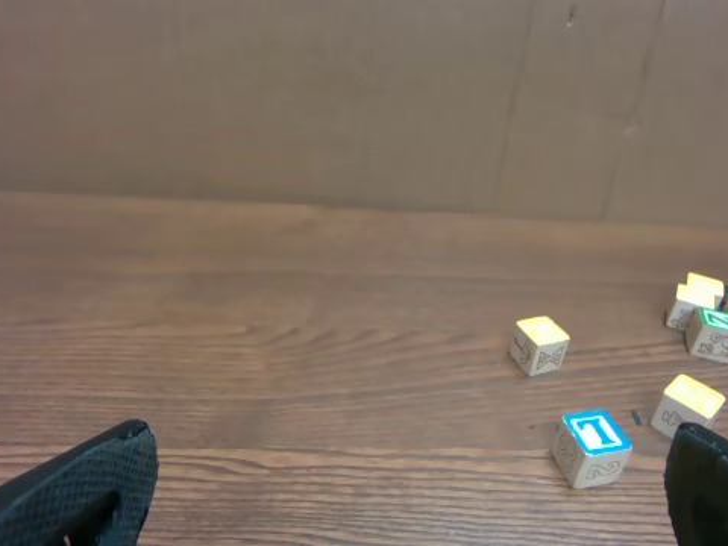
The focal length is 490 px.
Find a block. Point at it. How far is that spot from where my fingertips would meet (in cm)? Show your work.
Where the fingertips would meet: pixel (401, 449), depth: about 9.5 cm
Block: pixel (590, 446), depth: about 27.8 cm
Forward = object depth - fingertip depth = 27.8 - 9.5 = 18.3 cm
Right of the fingertips: about 10.5 cm
Down from the fingertips: about 6.4 cm
Straight-line distance = sqrt(forward^2 + right^2 + down^2) = sqrt(18.3^2 + 10.5^2 + 6.4^2) = 22.0 cm
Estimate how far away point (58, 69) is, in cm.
53.8
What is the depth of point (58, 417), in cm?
30.3
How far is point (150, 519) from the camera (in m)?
0.083
